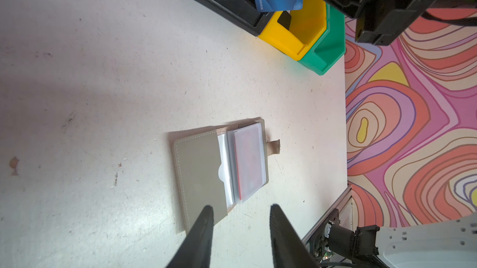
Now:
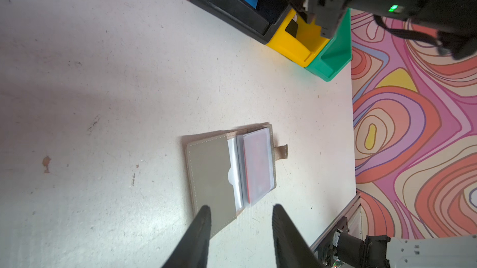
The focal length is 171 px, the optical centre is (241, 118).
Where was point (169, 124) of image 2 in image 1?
[154, 120]
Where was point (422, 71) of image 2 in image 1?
[413, 65]
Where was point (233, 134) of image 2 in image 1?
[224, 130]
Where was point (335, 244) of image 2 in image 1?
[327, 236]
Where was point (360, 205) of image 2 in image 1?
[351, 196]
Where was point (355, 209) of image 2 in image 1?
[346, 201]
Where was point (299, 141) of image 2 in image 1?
[291, 135]
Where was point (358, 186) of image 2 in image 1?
[349, 178]
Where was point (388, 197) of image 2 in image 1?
[378, 189]
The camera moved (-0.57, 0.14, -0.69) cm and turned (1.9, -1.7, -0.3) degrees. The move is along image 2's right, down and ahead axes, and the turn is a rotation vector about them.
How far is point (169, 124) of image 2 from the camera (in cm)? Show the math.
In image 1: (154, 120)
Lens distortion: small
Without the rotation = (154, 120) rotated by (-1.9, 1.7, 0.3) degrees = (160, 125)
Shift in x = 160 - 169 = -9 px, too small to triangulate
Estimated depth ≈ 17.7 cm
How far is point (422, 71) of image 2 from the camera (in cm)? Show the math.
In image 1: (413, 65)
Lens distortion: small
Without the rotation = (413, 65) rotated by (-1.9, 1.7, 0.3) degrees = (422, 71)
Shift in x = 422 - 422 = 0 px, too small to triangulate
Estimated depth ≈ 56.3 cm
